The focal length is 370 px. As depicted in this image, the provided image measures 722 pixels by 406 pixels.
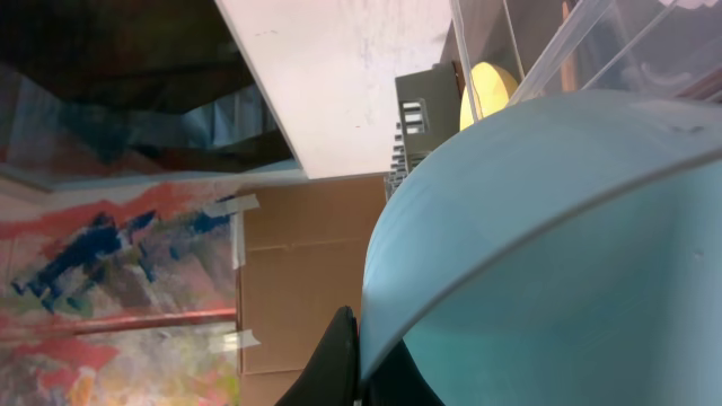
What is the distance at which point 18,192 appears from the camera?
129.9cm

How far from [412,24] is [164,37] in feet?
1.507

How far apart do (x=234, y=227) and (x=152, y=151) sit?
346 mm

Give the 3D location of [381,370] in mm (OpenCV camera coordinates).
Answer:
(4, 30, 66)

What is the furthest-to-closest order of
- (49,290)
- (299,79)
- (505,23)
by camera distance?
(49,290) → (299,79) → (505,23)

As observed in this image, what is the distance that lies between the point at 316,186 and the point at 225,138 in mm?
341

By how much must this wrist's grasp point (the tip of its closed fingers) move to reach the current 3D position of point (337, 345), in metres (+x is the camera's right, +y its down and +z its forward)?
(-0.004, -0.006, -0.022)

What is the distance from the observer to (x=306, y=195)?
1256 mm

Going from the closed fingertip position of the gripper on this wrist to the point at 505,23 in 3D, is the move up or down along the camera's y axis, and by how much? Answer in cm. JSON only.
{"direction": "up", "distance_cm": 22.6}

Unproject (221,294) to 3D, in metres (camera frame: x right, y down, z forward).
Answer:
(-0.448, 0.308, 1.202)

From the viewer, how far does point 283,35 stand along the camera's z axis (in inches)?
23.81

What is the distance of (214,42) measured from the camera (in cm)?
69.4

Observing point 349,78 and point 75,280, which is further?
point 75,280

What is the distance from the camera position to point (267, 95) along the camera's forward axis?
30.25 inches

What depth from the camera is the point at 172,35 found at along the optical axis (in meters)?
0.676

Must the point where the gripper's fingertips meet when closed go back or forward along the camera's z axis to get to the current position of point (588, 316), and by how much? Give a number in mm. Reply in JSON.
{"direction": "forward", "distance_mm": 46}

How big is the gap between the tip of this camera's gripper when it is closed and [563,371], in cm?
9.7

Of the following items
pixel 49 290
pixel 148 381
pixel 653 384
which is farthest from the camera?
pixel 49 290

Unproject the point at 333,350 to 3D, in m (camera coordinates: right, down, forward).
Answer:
(-0.005, 0.029, 0.071)

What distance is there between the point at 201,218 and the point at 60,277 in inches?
20.06

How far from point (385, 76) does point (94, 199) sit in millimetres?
1167

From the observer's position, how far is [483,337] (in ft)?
0.480

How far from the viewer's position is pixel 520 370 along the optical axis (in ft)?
0.469

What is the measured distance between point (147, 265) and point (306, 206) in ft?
1.893

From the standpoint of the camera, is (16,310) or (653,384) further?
(16,310)

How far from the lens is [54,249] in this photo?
4.115 feet

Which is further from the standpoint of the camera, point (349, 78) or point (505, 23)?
point (349, 78)
